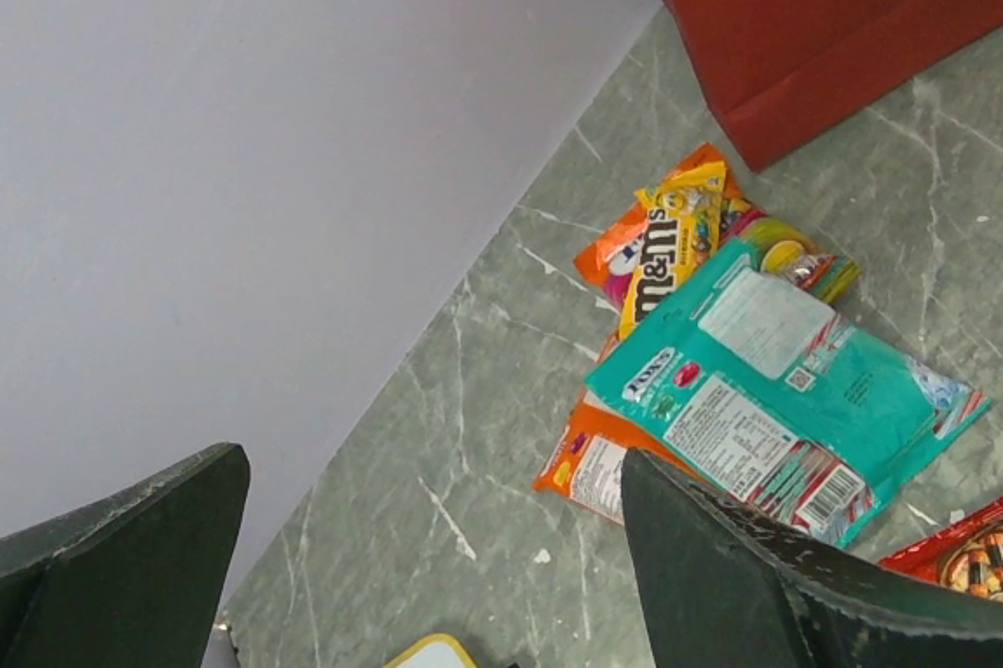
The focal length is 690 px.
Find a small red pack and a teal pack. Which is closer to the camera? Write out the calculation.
Small red pack: pixel (970, 558), depth: about 32.4 cm
Teal pack: pixel (796, 410), depth: about 38.5 cm
Depths: 32.4 < 38.5
Closer: small red pack
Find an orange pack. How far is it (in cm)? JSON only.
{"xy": [583, 471], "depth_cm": 46.7}
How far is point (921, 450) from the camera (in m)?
0.370
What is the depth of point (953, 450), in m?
0.366
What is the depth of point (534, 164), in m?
0.664
